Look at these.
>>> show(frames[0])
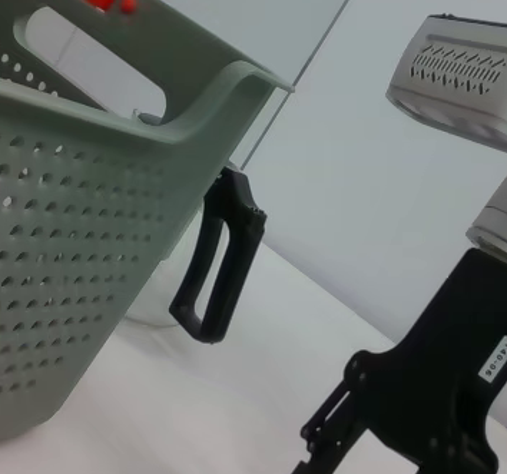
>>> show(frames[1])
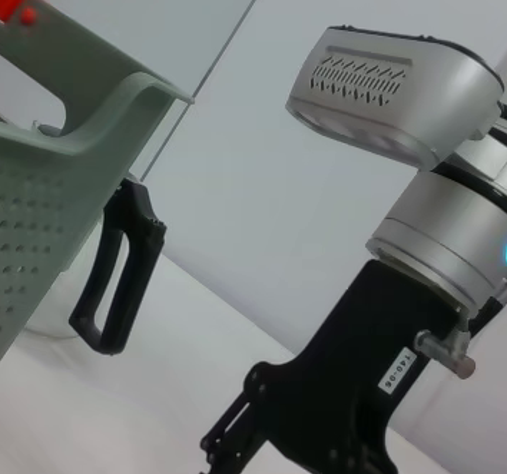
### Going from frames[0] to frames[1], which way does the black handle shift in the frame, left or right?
Left

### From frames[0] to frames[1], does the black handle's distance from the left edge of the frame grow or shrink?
Shrink

